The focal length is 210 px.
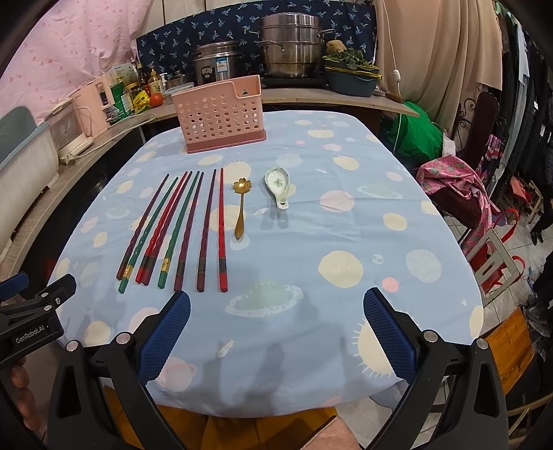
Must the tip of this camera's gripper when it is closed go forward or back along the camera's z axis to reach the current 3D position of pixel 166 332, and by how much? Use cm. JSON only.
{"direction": "back", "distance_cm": 4.9}

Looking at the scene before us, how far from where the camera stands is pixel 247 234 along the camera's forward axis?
259 millimetres

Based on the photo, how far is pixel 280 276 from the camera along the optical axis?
218 millimetres

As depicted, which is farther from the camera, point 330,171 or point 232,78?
point 232,78

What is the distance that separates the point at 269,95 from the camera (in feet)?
2.212

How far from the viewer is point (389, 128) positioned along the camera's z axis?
2.688ft

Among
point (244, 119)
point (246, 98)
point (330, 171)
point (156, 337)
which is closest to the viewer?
point (156, 337)

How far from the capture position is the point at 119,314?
188 millimetres

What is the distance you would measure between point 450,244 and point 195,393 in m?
0.344

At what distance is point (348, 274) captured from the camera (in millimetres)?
212

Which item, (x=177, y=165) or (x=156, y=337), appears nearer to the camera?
(x=156, y=337)

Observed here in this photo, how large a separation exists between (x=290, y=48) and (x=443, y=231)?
0.856m

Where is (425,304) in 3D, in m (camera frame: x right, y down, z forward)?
(0.154, 0.076, 0.177)

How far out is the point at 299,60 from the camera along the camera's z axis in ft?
2.214

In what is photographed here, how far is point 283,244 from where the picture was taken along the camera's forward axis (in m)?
0.246

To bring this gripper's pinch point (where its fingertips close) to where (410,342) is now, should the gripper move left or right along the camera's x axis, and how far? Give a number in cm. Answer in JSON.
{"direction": "right", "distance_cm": 5.0}

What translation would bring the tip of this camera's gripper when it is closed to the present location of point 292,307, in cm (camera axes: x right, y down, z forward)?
(1.3, 3.4, 6.4)

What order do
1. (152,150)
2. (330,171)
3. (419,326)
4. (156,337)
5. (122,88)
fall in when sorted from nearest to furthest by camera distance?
(156,337) → (419,326) → (330,171) → (152,150) → (122,88)

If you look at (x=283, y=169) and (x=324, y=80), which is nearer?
(x=283, y=169)

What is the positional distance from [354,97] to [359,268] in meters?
0.772

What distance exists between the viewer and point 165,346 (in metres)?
0.077

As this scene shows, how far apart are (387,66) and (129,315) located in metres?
1.400

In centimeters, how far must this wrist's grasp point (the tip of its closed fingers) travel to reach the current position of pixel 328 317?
8.2

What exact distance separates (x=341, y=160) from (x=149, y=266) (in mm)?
351

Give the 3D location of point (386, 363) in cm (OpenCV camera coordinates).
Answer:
(9.6, 11.6, 14.5)

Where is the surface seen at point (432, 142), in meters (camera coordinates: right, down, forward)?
(0.732, -0.428, 0.749)

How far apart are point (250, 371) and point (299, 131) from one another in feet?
1.599
